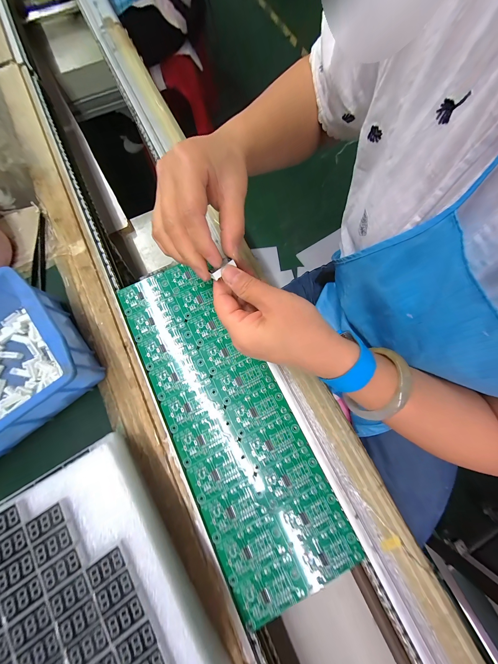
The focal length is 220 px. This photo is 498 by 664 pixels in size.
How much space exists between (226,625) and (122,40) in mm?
786

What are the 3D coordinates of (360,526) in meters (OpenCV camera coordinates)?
(0.108, 0.188, 0.216)

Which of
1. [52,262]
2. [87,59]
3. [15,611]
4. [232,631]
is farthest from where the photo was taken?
[87,59]

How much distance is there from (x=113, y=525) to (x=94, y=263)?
0.273 m

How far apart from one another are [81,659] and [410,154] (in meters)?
0.414

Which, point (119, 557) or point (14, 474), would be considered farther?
point (14, 474)

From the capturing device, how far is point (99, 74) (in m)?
0.554

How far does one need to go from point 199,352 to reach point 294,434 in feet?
0.454

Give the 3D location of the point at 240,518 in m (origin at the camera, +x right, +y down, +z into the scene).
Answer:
(-0.008, 0.182, 0.218)

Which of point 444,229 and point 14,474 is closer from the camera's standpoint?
point 444,229

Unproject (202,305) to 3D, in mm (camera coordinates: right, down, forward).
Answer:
(-57, -32, 272)

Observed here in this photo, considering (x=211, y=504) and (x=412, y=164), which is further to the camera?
(x=211, y=504)

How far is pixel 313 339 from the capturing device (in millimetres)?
173

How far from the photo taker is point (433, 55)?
0.148m

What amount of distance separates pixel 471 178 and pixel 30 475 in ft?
1.515

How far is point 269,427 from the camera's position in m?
0.239

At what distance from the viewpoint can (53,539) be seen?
0.498 feet

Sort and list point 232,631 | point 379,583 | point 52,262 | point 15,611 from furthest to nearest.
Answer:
point 52,262 → point 379,583 → point 232,631 → point 15,611

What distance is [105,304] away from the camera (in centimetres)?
26.2

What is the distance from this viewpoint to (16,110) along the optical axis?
345mm

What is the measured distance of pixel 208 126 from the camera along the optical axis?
1182 millimetres

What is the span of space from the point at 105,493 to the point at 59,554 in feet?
0.125

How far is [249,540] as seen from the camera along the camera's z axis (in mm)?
214
